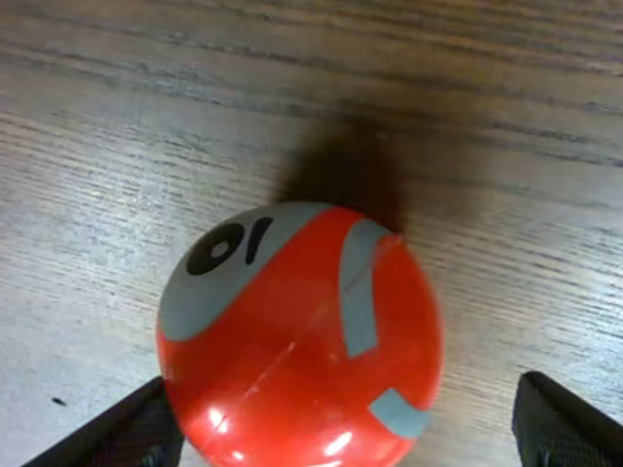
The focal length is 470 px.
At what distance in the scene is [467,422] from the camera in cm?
14.4

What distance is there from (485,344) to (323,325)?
0.06 m

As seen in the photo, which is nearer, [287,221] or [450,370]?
[287,221]

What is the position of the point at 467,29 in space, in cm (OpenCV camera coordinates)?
(3.0, -3.9, 8.7)

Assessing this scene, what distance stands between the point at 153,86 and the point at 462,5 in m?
0.07

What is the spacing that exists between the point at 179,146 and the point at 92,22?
32mm

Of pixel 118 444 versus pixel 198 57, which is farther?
pixel 198 57

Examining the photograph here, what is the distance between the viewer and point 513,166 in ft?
0.32

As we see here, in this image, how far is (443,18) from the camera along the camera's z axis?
87 mm

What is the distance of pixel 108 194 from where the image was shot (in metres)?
0.13

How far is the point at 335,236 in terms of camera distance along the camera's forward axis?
0.303ft

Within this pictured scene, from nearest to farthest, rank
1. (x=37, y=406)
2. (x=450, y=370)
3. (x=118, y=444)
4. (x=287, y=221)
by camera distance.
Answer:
(x=118, y=444) → (x=287, y=221) → (x=450, y=370) → (x=37, y=406)

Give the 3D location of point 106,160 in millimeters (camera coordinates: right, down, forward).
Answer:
(-53, -19, 128)

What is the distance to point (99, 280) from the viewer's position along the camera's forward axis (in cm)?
15.4

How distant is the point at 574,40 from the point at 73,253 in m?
0.14

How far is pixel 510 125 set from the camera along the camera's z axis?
9.4 centimetres

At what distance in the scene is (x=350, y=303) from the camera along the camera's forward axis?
85 millimetres

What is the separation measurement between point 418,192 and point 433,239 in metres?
0.01

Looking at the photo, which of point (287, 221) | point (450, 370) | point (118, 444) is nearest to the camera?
point (118, 444)

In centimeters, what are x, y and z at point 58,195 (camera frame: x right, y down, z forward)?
(-7.1, -1.1, 13.9)

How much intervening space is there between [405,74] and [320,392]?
0.06 meters

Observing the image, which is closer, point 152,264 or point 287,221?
point 287,221

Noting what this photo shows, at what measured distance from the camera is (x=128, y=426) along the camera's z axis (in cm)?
7.9
